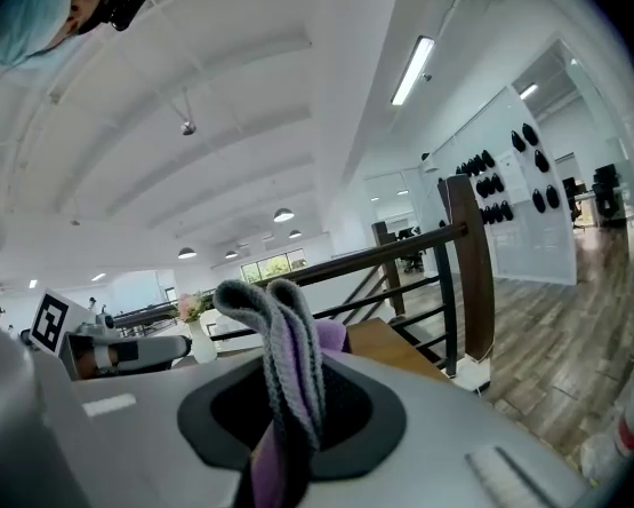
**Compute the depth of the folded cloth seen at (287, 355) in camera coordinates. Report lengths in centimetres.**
It's roughly 7.2 cm from the lens.

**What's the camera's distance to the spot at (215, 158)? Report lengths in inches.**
About 136.2 in.

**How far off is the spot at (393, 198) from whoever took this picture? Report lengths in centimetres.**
Somewhere near 405.7 cm.

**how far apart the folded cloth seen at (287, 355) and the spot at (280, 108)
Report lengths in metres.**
roughly 4.179 m

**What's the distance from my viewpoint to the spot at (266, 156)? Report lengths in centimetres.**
It's roughly 404.4 cm from the lens.

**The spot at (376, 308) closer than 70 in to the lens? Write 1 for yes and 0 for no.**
0

